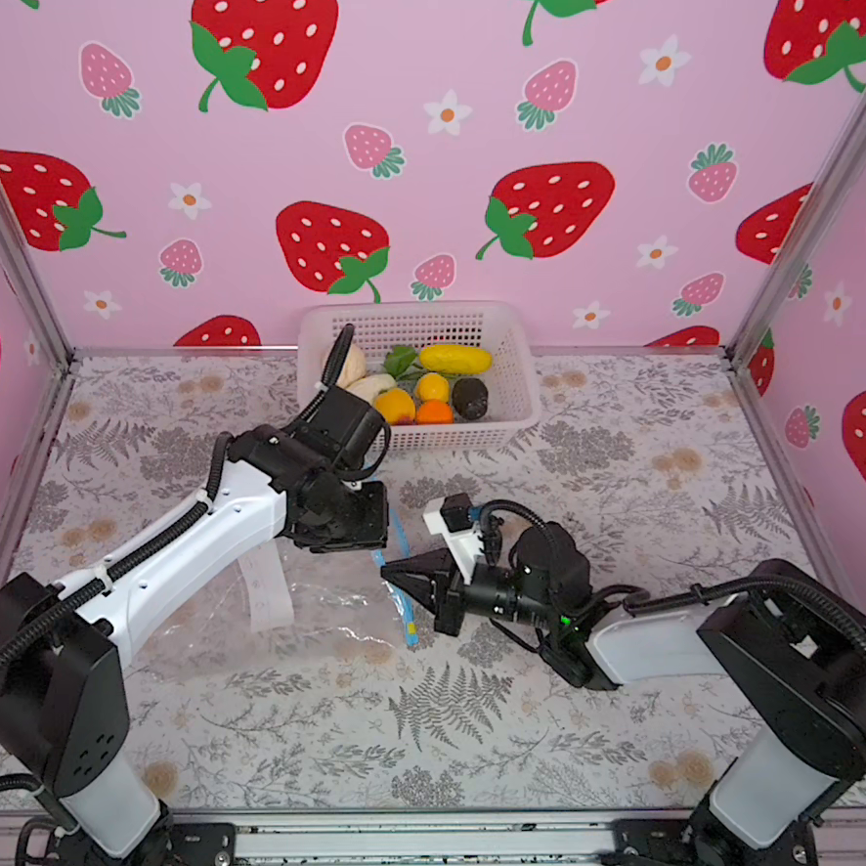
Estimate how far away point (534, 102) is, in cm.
94.7
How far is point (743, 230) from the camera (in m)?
1.103
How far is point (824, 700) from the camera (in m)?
0.472
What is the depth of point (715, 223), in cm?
108.7
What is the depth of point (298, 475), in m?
0.582
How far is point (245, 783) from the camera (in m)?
0.811
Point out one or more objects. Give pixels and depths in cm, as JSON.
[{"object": "yellow toy lemon", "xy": [432, 388], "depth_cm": 113.6}, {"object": "orange toy tangerine", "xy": [432, 411], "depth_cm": 110.8}, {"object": "yellow toy banana", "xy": [447, 359], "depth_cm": 116.8}]
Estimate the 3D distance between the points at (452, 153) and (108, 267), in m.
0.559
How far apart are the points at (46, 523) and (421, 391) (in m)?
0.593
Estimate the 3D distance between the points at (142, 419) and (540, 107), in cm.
75.4
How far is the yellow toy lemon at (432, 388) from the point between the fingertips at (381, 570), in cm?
39.1
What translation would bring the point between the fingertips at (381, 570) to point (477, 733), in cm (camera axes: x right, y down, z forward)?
11.4, 19.7, 1.7
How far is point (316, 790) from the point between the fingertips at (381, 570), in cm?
25.6
